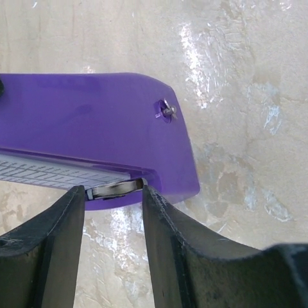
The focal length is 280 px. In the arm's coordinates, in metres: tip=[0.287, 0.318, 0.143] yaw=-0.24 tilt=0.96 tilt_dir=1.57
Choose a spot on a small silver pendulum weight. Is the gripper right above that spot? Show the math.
Small silver pendulum weight: at (114, 189)
Going straight down, the gripper lands at: (155, 198)
Error right in the picture ~ -0.011 m
Error up in the picture ~ 0.010 m
Picture right, in the arm's axes = (cos(yaw), sin(yaw)) = (cos(-0.24), sin(-0.24)) = (0.971, -0.238)
Picture up, in the arm's axes = (-sin(yaw), cos(yaw)) = (0.238, 0.971)
Move = error right * picture right + error up * picture up = -0.011 * (0.971, -0.238) + 0.010 * (0.238, 0.971) = (-0.008, 0.012) m
Goal = tip + move = (0.287, 0.318) + (-0.008, 0.012) = (0.279, 0.330) m
Distance to move = sqrt((-0.008)**2 + 0.012**2) = 0.014 m
Lined up (within 0.02 m)? 0.014 < 0.02, so yes
